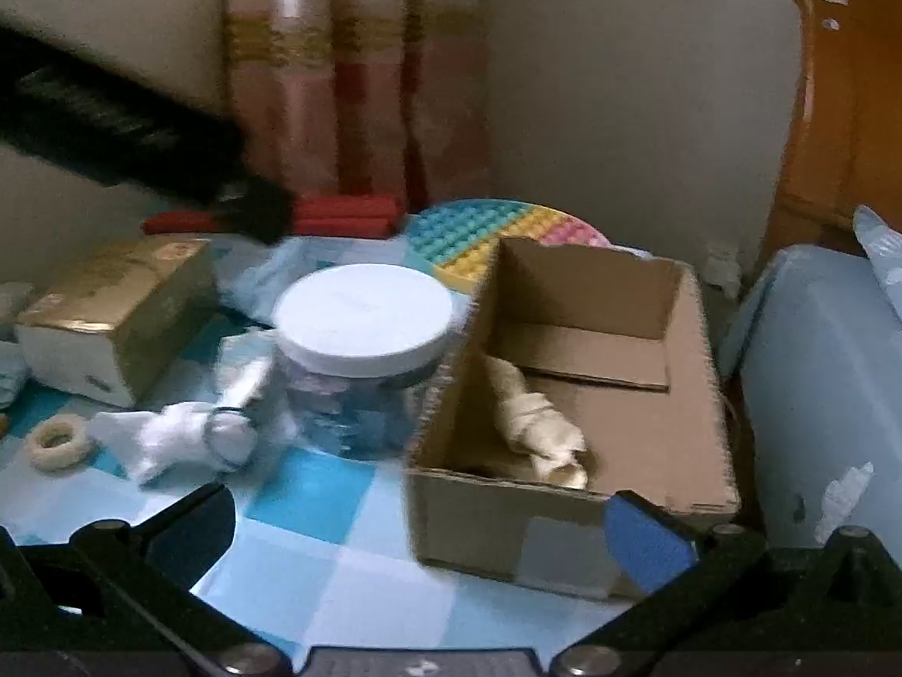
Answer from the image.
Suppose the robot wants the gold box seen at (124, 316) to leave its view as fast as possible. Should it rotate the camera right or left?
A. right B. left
A. right
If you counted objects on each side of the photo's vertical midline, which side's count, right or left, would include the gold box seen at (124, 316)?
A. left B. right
A. left
